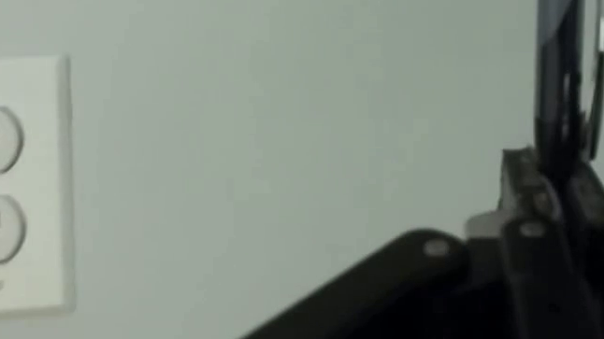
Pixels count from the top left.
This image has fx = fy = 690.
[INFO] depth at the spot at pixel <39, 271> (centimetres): 35.4
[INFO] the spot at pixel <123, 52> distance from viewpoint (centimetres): 34.0
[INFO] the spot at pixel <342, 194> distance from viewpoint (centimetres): 34.1
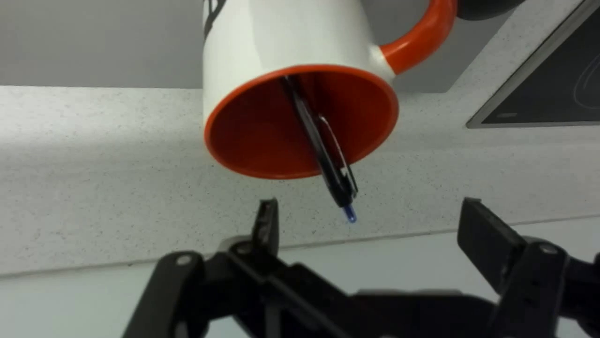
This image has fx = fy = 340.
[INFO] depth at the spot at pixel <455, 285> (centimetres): 37.1
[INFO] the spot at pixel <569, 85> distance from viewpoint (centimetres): 34.2
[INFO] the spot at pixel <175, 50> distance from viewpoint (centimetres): 22.1
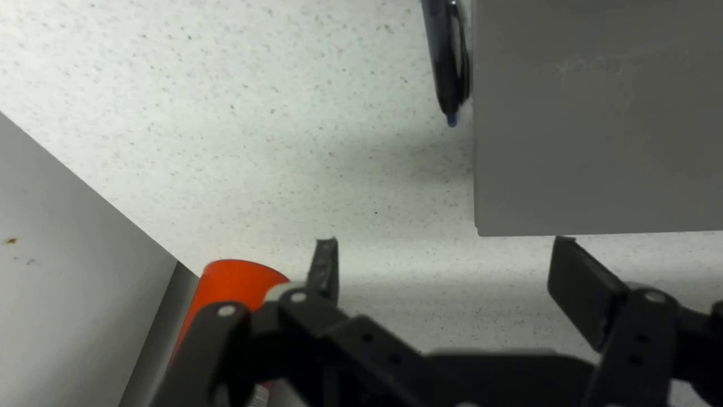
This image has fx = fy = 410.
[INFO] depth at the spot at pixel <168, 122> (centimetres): 23.0
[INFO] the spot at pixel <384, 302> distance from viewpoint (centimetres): 38.7
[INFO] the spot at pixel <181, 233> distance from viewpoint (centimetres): 32.7
